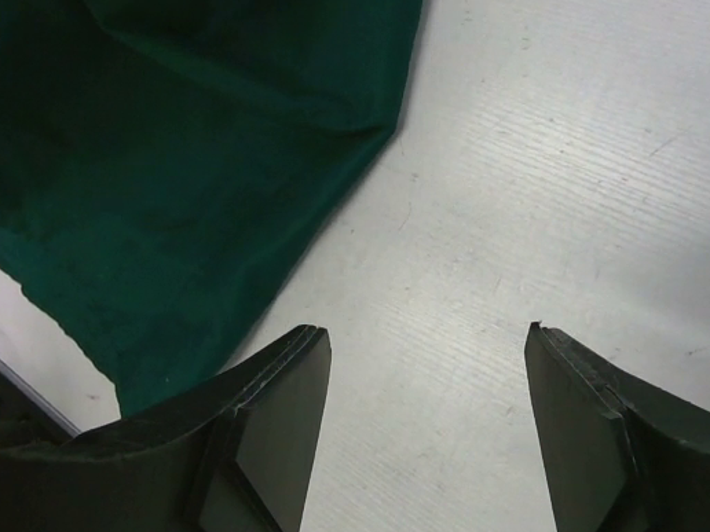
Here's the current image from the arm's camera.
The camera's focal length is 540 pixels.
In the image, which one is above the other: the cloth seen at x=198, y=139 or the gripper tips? The cloth seen at x=198, y=139
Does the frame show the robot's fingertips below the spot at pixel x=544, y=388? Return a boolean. False
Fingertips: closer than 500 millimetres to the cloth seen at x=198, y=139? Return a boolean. True
